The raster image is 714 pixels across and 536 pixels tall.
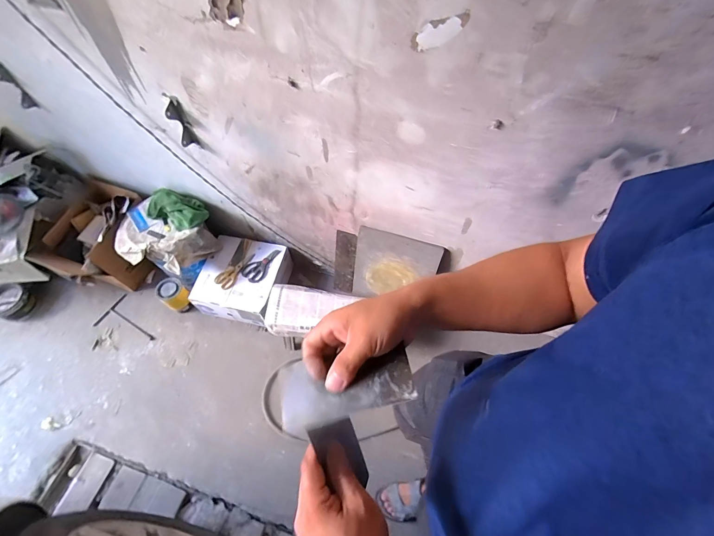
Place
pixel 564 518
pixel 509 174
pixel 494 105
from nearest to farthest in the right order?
pixel 564 518, pixel 494 105, pixel 509 174

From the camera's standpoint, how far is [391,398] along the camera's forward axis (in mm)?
285

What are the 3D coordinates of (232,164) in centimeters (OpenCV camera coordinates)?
(-42.9, -35.6, 110.6)

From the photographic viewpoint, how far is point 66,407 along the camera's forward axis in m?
1.289

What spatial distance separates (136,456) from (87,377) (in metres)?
0.419

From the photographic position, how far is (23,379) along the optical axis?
133.3cm

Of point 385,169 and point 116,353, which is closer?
point 385,169

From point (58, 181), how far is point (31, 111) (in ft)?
1.146

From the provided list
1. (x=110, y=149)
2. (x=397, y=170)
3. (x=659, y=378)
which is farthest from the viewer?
(x=110, y=149)

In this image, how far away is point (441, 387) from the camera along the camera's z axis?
594 millimetres

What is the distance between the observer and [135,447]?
3.956 ft

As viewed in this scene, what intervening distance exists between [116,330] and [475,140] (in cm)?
162.1

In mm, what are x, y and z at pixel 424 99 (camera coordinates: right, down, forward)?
(149, -373, 711)

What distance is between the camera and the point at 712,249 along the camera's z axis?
0.195 metres

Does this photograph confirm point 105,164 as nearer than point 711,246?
No

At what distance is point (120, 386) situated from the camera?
1.314m

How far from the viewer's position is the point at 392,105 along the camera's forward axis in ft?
2.449

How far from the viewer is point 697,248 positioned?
0.204 m

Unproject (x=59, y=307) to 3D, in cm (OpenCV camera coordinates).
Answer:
(-136.7, 18.0, 147.3)

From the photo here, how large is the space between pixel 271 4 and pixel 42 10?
0.680 metres

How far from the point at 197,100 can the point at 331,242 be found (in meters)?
0.659

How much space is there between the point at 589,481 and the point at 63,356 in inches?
72.64

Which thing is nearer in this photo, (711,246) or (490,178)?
(711,246)
